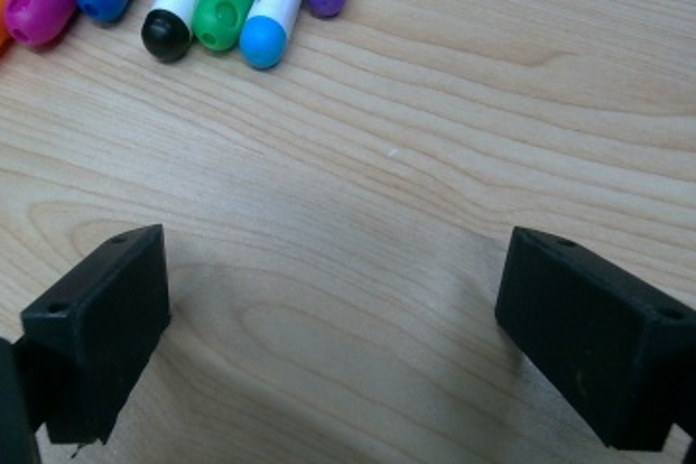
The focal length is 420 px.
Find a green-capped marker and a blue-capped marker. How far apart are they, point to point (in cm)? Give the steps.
Green-capped marker: pixel (227, 20), depth: about 13.4 cm
Blue-capped marker: pixel (273, 28), depth: about 13.1 cm
Offset across the image: about 1.6 cm
Depth offset = 13.4 - 13.1 = 0.3 cm
Total distance = sqrt(offset across the image^2 + depth offset^2) = sqrt(1.6^2 + 0.3^2) = 1.6 cm
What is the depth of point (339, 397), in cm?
9.4
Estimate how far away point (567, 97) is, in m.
0.135
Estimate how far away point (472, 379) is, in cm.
9.5
